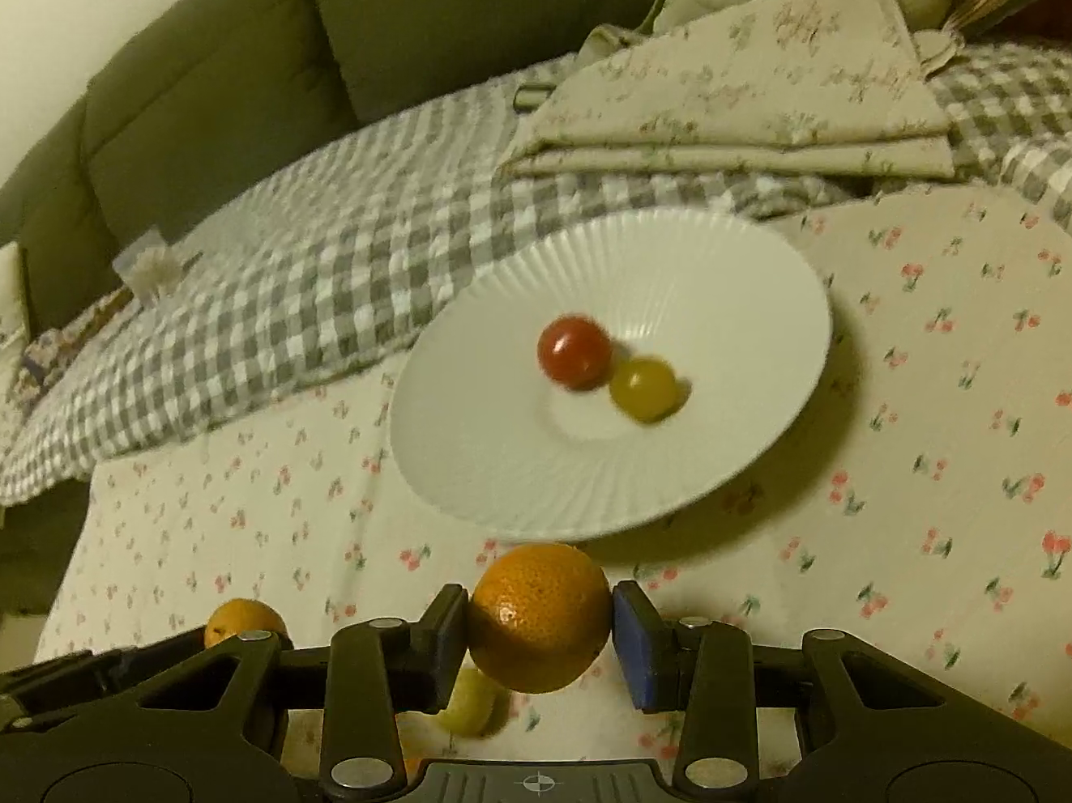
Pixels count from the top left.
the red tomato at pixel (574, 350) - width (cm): 3.7
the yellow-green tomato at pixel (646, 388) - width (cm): 3.4
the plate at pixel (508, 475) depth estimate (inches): 10.4
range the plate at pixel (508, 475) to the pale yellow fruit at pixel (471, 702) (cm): 9.9
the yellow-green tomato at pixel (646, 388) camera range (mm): 259
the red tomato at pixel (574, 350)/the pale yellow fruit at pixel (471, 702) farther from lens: red tomato
